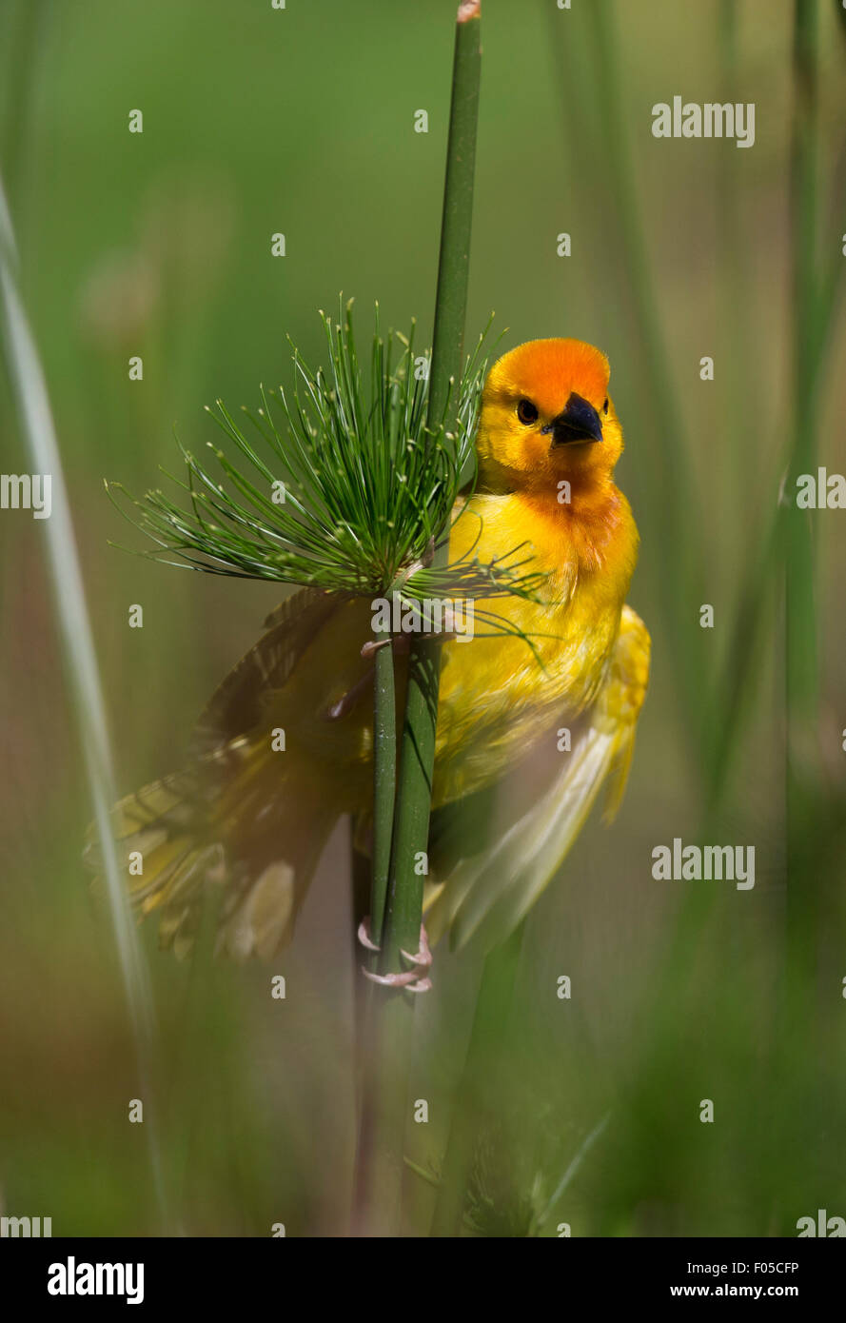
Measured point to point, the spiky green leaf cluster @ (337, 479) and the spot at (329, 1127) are 16.9 cm apart.
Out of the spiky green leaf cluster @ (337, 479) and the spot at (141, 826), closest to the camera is the spiky green leaf cluster @ (337, 479).
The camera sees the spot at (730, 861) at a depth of 29.9 cm.
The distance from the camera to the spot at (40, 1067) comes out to 31.7 cm.
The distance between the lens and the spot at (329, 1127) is 34.5 cm.
